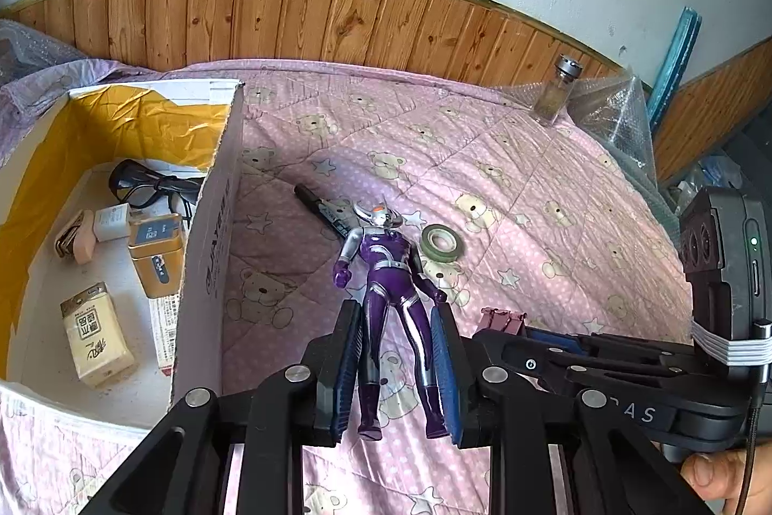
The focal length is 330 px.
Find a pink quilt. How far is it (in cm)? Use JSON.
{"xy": [503, 204], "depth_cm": 45.7}
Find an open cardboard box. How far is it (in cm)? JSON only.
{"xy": [209, 236], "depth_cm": 19.2}
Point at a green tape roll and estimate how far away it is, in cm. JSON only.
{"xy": [442, 240], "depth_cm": 37.7}
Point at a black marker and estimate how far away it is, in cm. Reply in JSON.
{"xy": [323, 213], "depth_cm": 34.4}
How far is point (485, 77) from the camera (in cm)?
71.4
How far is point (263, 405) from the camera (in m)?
0.066
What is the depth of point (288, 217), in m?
0.337
